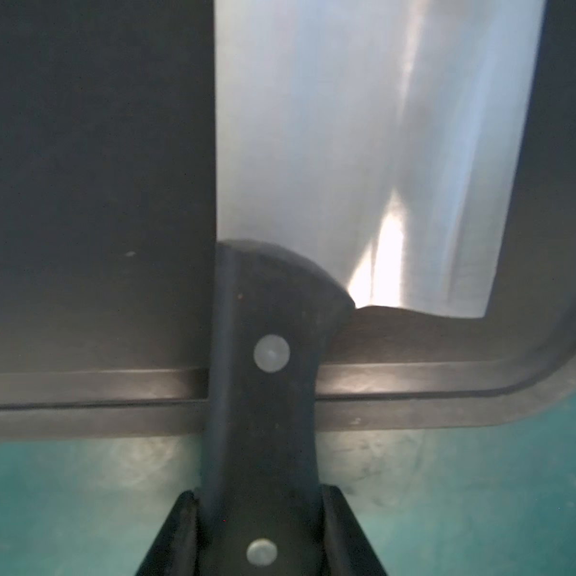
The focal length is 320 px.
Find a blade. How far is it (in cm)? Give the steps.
Pixel: (372, 99)
Edge pixels: (217, 158), (517, 158)
Size in the image = 517 - 217 = 300 px
Physical size ~ 8.0 cm
Depth = focal length * physical size / size in the image = 320 * 8.0 / 300 = 8.5 cm
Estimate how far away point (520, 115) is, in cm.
8.5
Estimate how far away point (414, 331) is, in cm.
9.6
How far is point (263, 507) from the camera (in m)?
0.08
